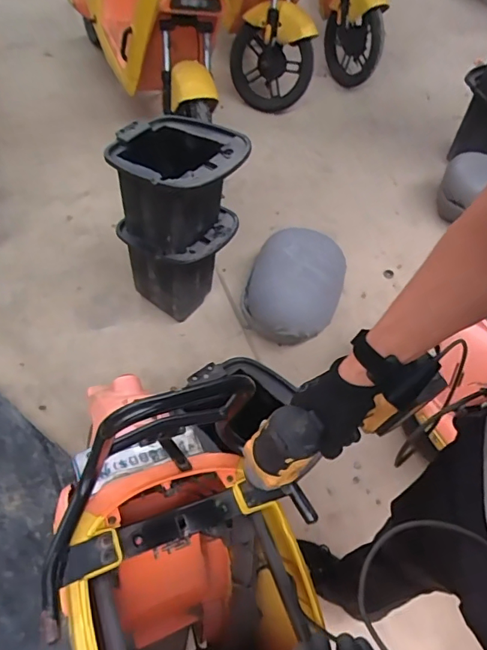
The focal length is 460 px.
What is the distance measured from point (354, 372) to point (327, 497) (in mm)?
834

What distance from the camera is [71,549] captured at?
0.527 metres

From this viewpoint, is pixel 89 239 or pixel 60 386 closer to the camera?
pixel 60 386

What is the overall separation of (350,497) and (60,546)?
0.880 meters

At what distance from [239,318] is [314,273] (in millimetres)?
305

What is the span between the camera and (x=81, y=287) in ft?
5.228

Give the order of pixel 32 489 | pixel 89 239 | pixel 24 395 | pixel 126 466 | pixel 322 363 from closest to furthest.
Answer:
pixel 126 466, pixel 32 489, pixel 24 395, pixel 322 363, pixel 89 239

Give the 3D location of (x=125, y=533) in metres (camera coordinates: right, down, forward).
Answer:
(-0.138, 0.245, 0.552)

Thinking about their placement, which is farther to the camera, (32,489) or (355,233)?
(355,233)

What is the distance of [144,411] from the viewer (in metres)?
0.447

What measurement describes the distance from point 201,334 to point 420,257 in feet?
2.874

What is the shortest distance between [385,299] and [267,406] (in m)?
0.736

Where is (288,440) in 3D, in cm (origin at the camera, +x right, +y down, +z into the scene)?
(4.5, 11.5, 46.6)

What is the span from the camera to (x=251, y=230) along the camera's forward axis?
171.9 centimetres

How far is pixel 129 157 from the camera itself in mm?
1069

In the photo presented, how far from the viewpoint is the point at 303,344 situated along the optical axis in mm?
1444

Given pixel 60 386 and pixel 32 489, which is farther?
pixel 60 386

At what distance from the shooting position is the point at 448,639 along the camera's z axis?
3.396 feet

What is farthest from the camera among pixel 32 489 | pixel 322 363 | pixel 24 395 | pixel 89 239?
pixel 89 239

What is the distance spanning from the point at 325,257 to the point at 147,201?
0.603 m

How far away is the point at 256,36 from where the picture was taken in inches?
79.38

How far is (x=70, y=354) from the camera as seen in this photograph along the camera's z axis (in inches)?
54.08

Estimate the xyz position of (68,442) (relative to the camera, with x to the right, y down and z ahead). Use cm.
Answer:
(-46.4, 31.1, 124.4)
